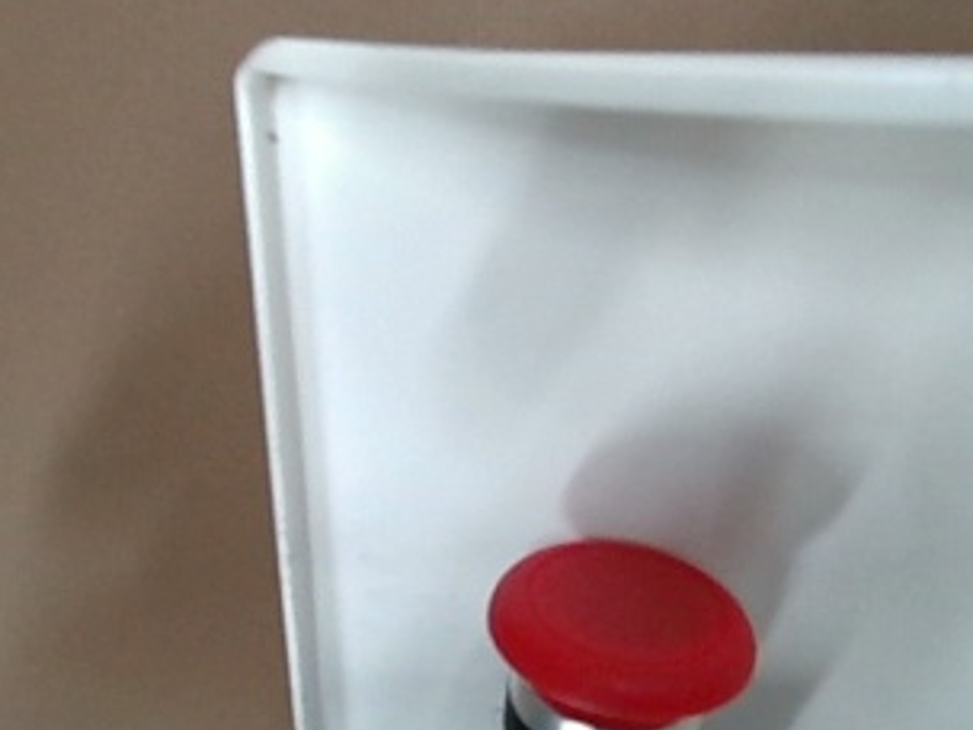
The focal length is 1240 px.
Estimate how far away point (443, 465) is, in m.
0.187
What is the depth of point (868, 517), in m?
0.181
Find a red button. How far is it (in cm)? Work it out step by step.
Location: (622, 632)
Edge pixels: (542, 552), (703, 713)
Apparent size = √((703 − 542)² + (713 − 552)²) = 228 px
Actual size ≈ 3.2 cm
Depth = focal length × actual size ÷ apparent size = 1240 × 3.2 ÷ 228 = 17.4 cm
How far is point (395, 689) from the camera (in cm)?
20.6
